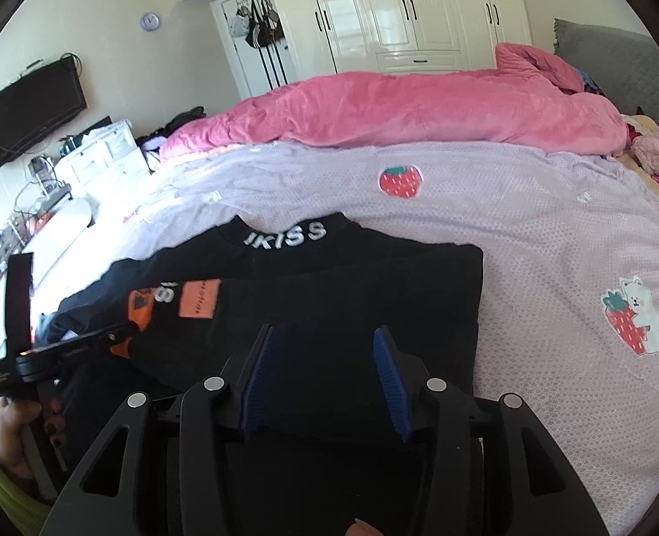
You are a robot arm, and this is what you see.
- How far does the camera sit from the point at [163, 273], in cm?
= 28.3
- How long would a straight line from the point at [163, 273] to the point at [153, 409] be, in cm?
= 27.1
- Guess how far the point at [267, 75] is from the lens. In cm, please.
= 264.5
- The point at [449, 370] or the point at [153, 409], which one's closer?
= point at [153, 409]
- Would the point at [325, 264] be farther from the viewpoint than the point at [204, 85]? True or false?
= False
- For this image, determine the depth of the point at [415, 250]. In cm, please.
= 22.8
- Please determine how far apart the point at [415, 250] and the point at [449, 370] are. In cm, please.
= 11.6
